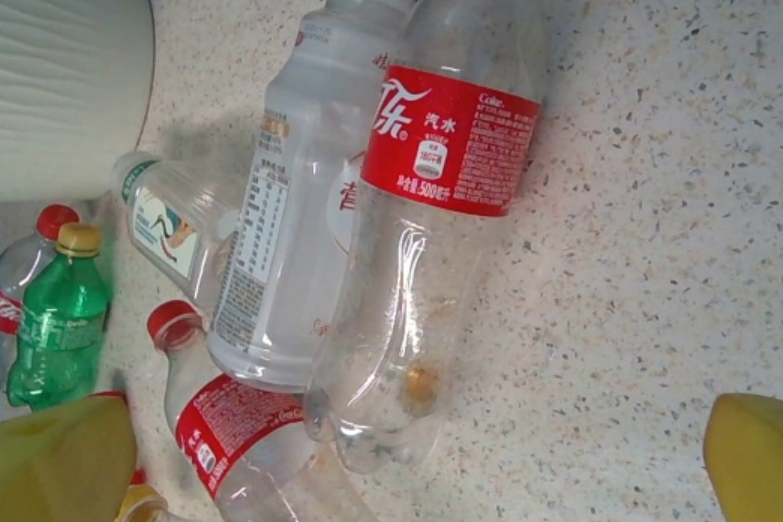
Check whether the end effector's approach axis comes within 1 inch of the white-capped bottle at pixel (302, 203).
No
What distance is the red-labelled bottle at pixel (444, 143) from the robot's fingertips? No need to be exact.
5 inches
Given the gripper's current pointing direction, how far ahead of the fingertips is the white-capped bottle at pixel (302, 203)? No need to be exact.
6 inches
